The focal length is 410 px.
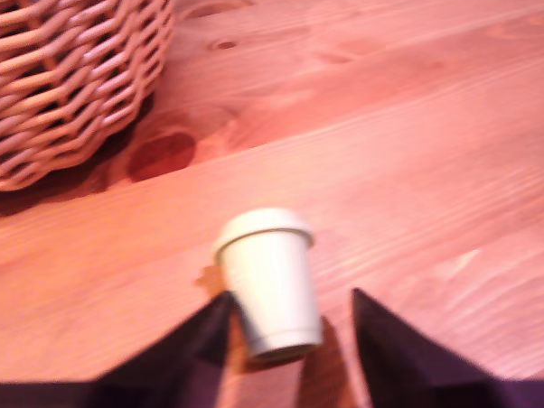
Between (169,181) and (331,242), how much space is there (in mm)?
80

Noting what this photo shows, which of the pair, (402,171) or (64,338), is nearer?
(64,338)

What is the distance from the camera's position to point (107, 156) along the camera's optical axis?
202mm

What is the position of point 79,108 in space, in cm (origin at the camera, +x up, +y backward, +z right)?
(3.8, -16.4, -7.6)

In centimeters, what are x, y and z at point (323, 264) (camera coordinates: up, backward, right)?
(-2.4, -16.0, 2.0)

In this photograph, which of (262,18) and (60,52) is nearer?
(60,52)

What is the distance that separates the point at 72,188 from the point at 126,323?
77mm

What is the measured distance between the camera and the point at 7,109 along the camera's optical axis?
0.467 feet

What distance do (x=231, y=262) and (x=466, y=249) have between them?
0.309 ft

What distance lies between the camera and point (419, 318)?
145 mm

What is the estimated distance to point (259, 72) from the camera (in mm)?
244

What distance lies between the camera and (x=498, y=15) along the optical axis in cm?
27.7

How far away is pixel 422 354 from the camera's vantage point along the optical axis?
3.46 inches

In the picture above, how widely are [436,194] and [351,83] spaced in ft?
0.29

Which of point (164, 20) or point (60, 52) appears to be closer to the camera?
point (60, 52)

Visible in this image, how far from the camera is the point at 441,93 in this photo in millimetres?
226

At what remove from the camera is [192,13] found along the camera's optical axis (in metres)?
0.29

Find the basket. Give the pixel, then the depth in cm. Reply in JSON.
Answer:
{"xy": [62, 73], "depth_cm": 14.6}
